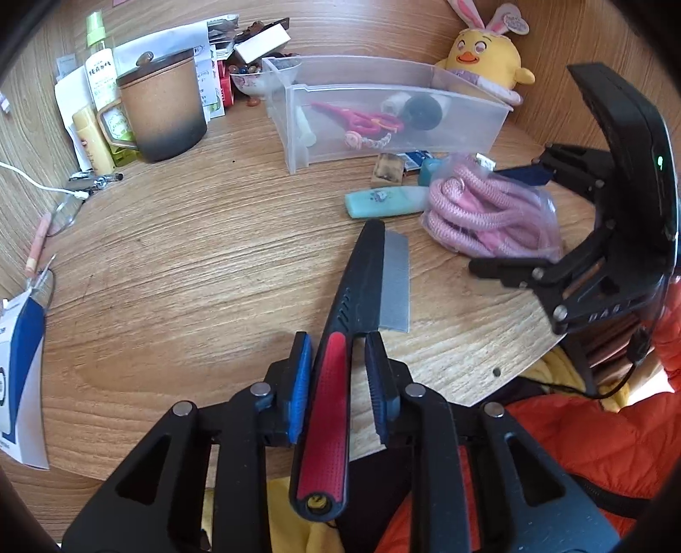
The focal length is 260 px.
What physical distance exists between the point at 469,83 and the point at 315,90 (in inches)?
9.63

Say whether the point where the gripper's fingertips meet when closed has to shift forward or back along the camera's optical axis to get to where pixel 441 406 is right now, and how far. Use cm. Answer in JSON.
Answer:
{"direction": "back", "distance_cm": 6.5}

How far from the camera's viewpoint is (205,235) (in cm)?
16.5

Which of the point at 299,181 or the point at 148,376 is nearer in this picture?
the point at 148,376

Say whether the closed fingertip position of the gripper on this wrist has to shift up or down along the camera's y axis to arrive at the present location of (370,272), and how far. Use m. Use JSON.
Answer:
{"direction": "up", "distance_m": 0.036}

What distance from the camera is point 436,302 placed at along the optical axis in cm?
14.8

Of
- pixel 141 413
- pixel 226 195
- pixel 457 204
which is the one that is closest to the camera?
pixel 141 413

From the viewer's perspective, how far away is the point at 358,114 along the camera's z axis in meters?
0.181

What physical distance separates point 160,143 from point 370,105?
213mm

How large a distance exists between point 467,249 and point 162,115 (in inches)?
11.74

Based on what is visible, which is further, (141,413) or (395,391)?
(141,413)

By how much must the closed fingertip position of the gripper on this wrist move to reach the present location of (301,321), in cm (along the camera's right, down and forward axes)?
(-2.0, -1.0, 0.6)

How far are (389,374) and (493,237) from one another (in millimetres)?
132

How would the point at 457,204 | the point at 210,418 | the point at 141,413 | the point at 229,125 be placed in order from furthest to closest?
1. the point at 229,125
2. the point at 457,204
3. the point at 141,413
4. the point at 210,418

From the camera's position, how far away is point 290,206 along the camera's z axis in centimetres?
18.5

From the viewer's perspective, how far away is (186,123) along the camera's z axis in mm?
205

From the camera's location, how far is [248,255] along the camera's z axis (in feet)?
0.519

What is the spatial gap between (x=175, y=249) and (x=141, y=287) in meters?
0.037

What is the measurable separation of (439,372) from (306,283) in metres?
0.089

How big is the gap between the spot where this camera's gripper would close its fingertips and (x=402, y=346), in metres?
0.033

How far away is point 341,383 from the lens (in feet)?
0.322

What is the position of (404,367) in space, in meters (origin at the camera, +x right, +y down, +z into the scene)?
(0.023, 0.034, 0.089)

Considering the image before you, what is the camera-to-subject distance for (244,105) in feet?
0.989

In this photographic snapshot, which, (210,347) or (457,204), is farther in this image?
(457,204)

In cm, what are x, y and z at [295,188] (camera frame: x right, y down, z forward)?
(-3.5, -6.7, 19.6)

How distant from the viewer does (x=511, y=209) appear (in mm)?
155

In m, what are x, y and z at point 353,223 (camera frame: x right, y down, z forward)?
(0.009, -0.036, 0.178)
